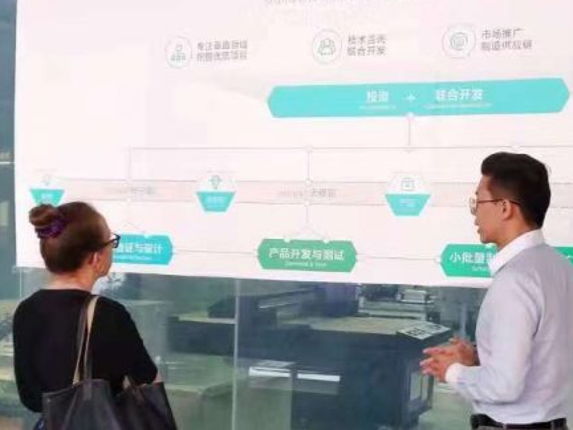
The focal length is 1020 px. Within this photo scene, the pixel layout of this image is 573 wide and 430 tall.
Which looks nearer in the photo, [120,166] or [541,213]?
[541,213]

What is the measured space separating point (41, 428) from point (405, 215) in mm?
1458

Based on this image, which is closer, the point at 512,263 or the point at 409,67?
the point at 512,263

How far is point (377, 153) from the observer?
3.33 m

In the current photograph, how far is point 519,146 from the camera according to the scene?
315cm

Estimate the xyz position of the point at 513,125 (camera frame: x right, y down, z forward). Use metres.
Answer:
(0.70, -0.27, 3.16)

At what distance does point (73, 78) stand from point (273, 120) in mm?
828

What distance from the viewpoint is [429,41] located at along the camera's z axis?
3.28 meters

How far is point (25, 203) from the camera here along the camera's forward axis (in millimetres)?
3879

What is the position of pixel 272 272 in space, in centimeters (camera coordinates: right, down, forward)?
(-5, 20, 347)

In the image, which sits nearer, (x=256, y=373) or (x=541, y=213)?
(x=541, y=213)

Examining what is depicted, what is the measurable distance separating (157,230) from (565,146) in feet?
4.71

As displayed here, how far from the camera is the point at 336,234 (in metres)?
3.36

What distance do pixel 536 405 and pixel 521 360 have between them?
0.16 meters

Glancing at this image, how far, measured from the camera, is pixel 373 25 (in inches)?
132

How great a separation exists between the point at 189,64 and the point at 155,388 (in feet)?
5.38

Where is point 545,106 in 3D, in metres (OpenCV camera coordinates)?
(0.79, -0.33, 3.13)

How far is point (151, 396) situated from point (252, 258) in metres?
1.28

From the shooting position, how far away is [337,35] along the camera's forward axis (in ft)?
11.2

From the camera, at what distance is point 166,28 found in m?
3.68

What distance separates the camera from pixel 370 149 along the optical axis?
3.34 meters
